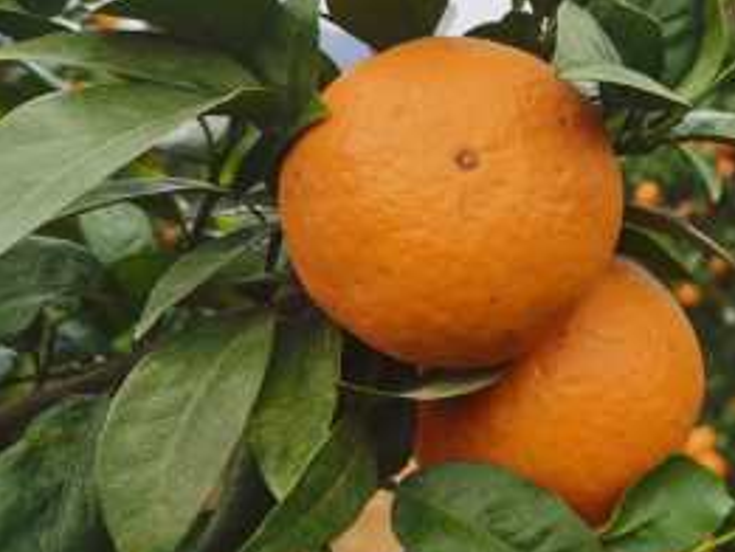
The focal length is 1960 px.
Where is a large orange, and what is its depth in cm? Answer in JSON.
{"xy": [451, 201], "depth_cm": 42.4}
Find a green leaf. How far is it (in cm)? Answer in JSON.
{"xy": [176, 435], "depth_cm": 41.5}
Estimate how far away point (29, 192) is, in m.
0.387
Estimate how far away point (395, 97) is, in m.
0.431
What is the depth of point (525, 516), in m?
0.424
